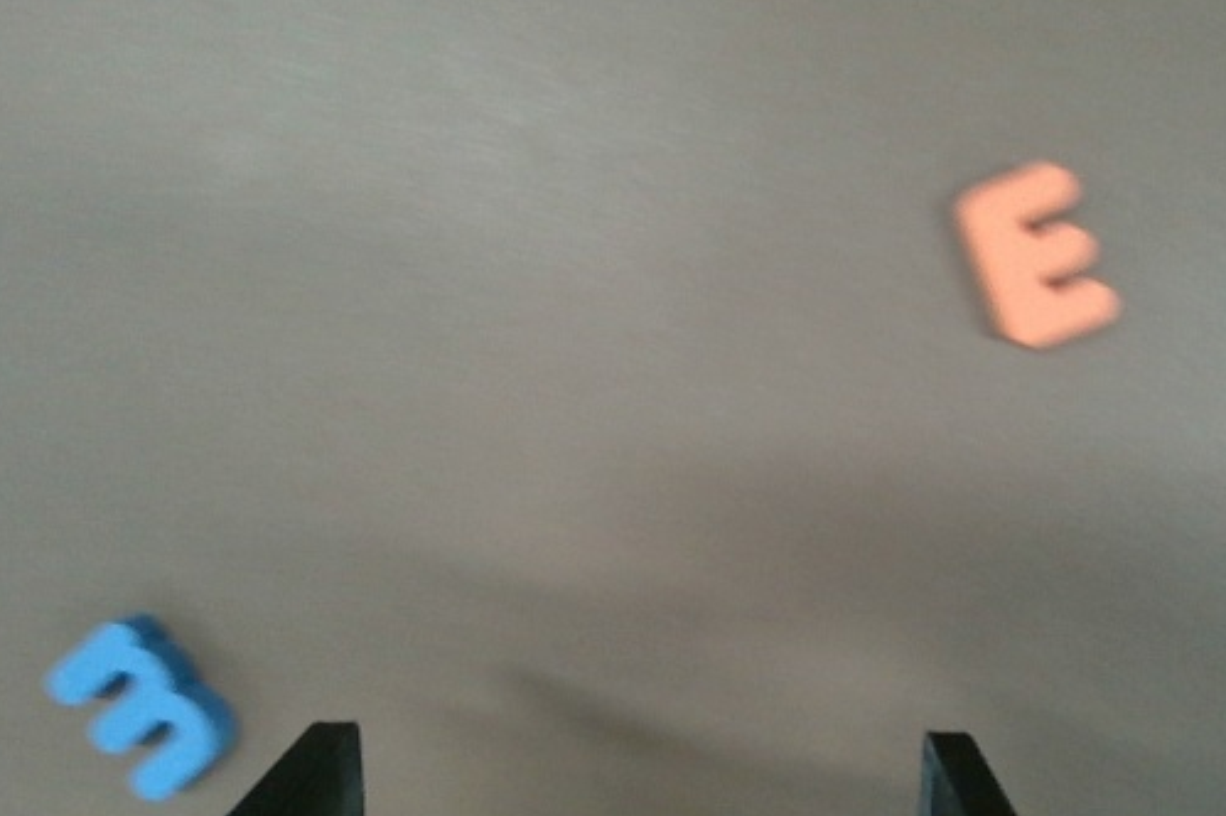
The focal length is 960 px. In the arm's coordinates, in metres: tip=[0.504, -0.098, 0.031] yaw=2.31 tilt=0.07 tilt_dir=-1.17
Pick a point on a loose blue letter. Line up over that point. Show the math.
Loose blue letter: pixel (143, 699)
Where the gripper would land: (666, 696)
Gap right in the image ≈ -0.114 m
Gap up in the image ≈ 0.001 m
Image right, in the arm's axes = (cos(yaw), sin(yaw)) = (cos(2.31), sin(2.31)) = (-0.674, 0.739)
Image up, in the arm's axes = (-sin(yaw), cos(yaw)) = (-0.739, -0.674)
Move = gap right × image right + gap up × image up = -0.114 × (-0.674, 0.739) + 0.001 × (-0.739, -0.674) = (0.076, -0.085) m
Target = tip + move = (0.504, -0.098) + (0.076, -0.085) = (0.580, -0.183) m
Length of the move = √(0.076² + (-0.085)²) = 0.114 m
Lined up to begin with (within 0.02 m)? 0.114 ≥ 0.02, so no
